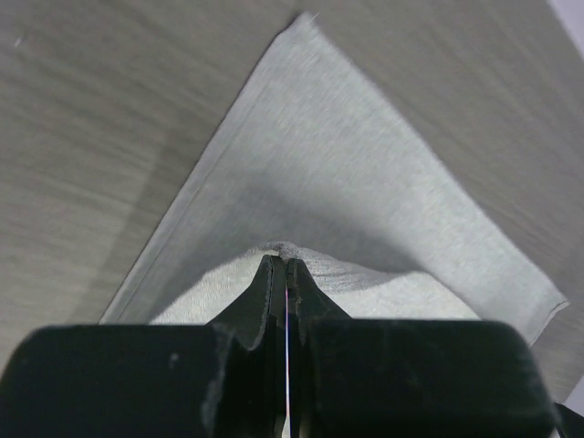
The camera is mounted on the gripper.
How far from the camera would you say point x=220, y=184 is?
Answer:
0.224 m
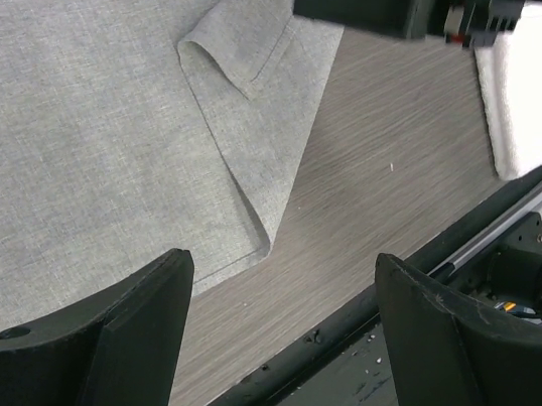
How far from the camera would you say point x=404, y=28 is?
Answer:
0.174 m
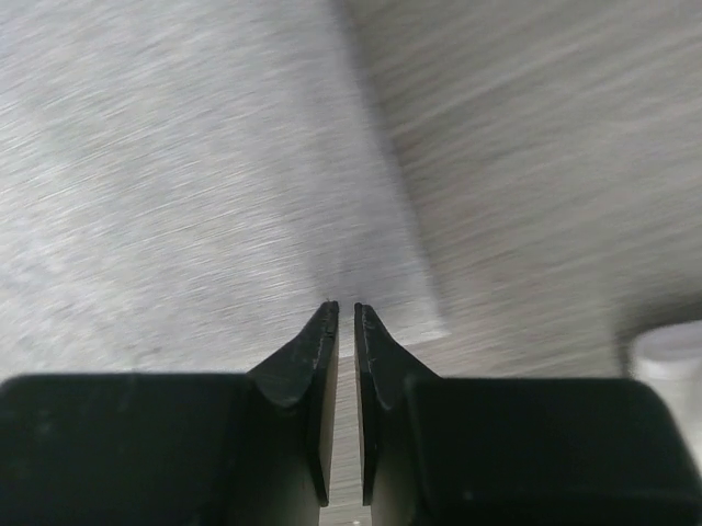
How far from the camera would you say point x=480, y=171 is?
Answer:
0.133 m
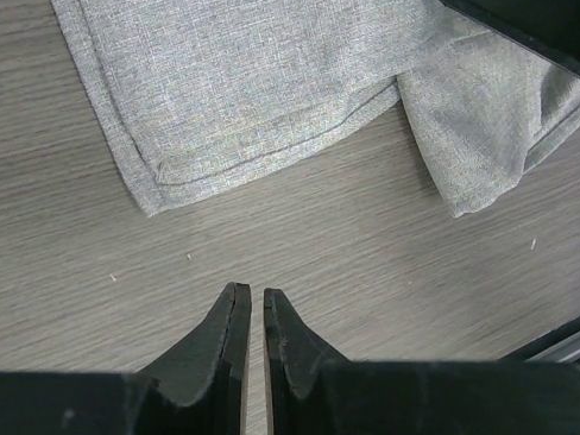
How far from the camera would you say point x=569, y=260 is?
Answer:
0.367 m
